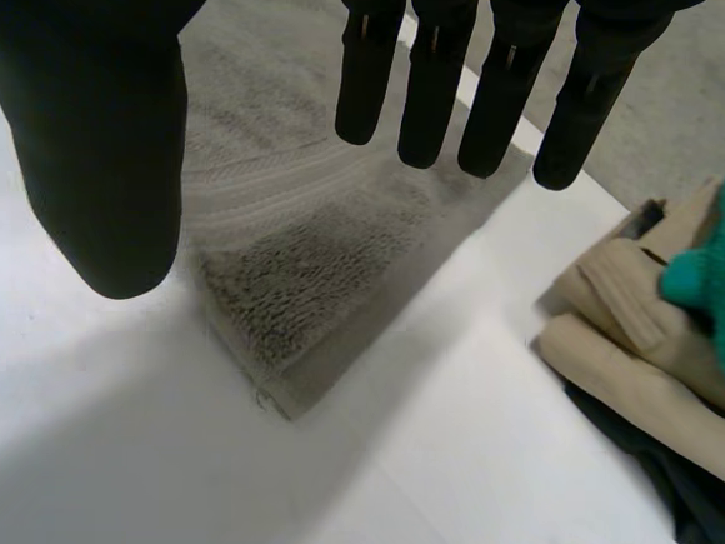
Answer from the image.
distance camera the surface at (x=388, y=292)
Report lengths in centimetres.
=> About 23.4 centimeters from the camera.
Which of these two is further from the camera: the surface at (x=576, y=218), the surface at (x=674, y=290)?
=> The surface at (x=576, y=218) is more distant.
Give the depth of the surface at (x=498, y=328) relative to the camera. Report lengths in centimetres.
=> I'd say 26.4 centimeters.
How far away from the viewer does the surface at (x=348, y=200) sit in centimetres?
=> The camera is 26.4 centimeters from the surface at (x=348, y=200).
